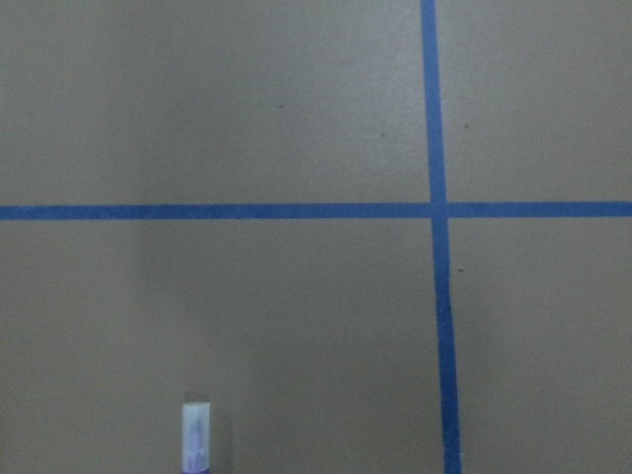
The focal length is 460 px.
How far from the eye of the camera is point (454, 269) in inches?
11.03

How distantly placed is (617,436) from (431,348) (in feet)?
0.387

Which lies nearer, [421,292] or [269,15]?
[421,292]

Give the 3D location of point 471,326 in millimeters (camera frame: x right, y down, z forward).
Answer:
(94, 55, 275)

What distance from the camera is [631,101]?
0.293 meters

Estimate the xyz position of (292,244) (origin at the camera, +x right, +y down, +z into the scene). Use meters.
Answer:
(-0.015, 0.006, 0.286)

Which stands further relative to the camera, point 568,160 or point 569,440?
point 568,160

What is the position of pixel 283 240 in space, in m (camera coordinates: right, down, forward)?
(-0.020, 0.003, 0.287)

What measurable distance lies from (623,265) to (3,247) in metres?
0.390

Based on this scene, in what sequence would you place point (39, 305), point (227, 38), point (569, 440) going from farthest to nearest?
point (227, 38), point (39, 305), point (569, 440)

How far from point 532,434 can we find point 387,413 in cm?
8.5

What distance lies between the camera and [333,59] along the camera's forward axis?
30.5 centimetres

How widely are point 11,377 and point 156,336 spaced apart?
0.093 metres

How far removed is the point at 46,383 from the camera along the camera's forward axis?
27.9 centimetres

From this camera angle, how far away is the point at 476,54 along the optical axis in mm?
302

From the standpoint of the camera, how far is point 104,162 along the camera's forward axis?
0.300 m

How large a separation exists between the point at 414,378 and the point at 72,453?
211 millimetres

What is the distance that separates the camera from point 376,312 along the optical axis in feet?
0.910

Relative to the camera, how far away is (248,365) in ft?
0.905

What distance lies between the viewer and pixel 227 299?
282 millimetres

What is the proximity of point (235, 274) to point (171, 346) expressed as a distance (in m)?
0.058

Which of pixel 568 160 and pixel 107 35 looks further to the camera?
pixel 107 35

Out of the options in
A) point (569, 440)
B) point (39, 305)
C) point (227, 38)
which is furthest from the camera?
point (227, 38)
